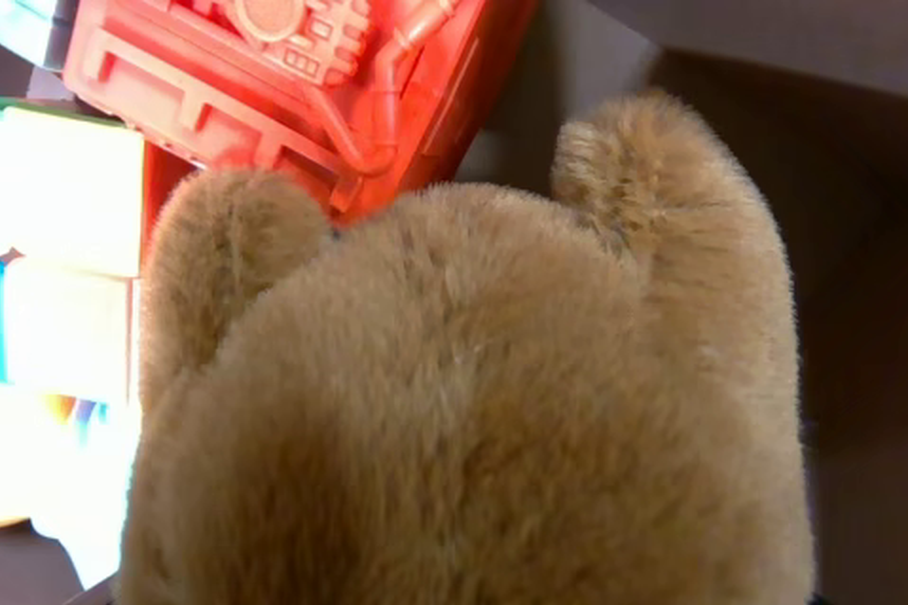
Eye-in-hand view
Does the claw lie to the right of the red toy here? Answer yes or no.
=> Yes
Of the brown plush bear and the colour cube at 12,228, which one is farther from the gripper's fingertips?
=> The colour cube
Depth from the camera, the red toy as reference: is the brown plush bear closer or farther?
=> Closer
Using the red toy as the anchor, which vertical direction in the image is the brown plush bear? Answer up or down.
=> Down
